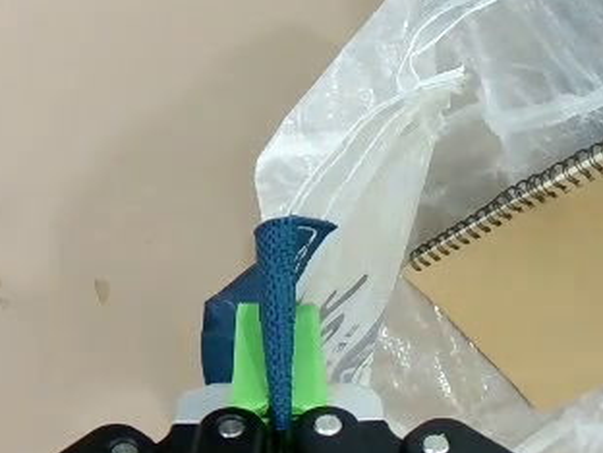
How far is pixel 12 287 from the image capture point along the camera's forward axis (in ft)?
1.18

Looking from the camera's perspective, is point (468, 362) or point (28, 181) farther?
point (468, 362)

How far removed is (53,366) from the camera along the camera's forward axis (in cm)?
36.2

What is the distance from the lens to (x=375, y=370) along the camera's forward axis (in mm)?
407

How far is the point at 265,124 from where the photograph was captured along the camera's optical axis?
0.40 meters

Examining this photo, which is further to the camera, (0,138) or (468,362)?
(468,362)

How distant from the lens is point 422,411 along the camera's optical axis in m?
0.41

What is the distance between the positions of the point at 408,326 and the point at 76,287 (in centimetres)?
19.3

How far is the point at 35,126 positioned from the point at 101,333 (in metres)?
0.12

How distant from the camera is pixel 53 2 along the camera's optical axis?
14.73 inches

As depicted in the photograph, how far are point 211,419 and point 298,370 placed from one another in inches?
0.85

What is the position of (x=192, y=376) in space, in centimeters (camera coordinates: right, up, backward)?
(-6.0, -8.4, -38.2)

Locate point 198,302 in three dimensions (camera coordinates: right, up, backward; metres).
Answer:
(-0.057, -0.043, -0.386)

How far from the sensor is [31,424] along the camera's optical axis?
14.02 inches

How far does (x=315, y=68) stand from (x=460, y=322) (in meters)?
0.17

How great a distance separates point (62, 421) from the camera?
0.36 metres

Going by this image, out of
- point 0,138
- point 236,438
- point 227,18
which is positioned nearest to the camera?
point 236,438

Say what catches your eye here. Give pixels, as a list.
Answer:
- navy handle [287, 281]
